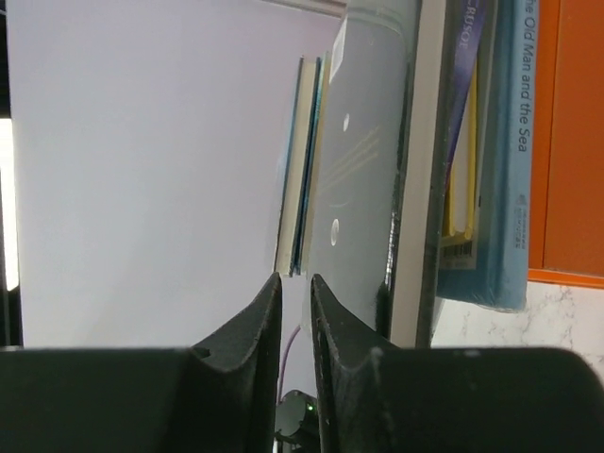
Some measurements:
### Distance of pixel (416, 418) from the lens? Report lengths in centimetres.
3.1 cm

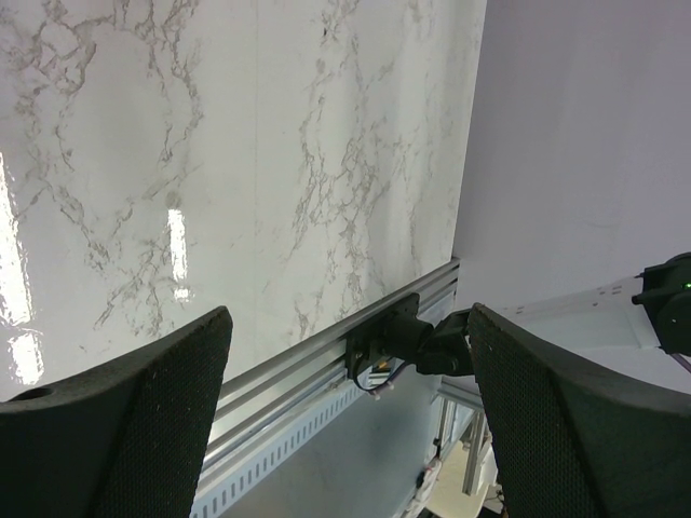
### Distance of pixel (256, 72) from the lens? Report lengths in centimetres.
33.2 cm

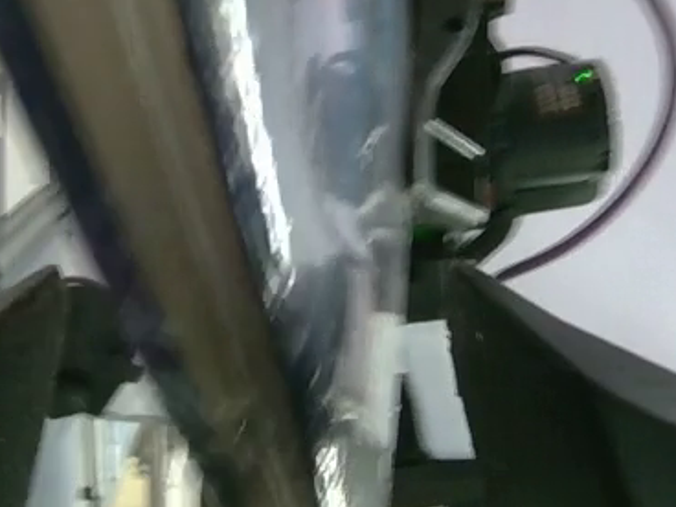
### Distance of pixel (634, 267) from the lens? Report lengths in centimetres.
85.7 cm

